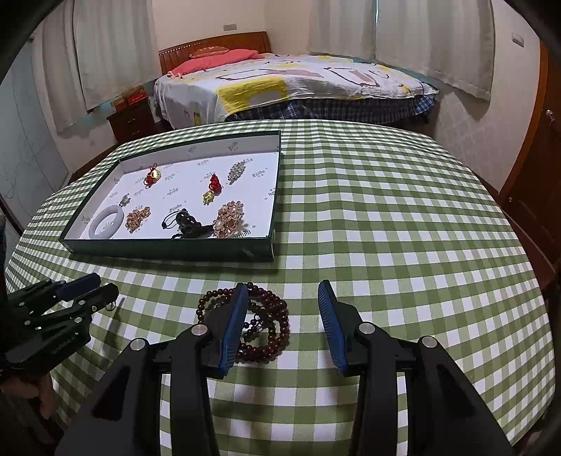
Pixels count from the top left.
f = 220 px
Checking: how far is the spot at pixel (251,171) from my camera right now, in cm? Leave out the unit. 28.8
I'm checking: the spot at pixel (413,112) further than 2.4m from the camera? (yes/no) no
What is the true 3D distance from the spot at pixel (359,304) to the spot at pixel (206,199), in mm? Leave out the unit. 207
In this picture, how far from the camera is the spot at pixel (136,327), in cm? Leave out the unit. 15.0
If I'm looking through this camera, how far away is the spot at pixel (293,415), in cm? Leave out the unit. 10.8
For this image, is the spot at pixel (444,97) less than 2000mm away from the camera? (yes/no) yes
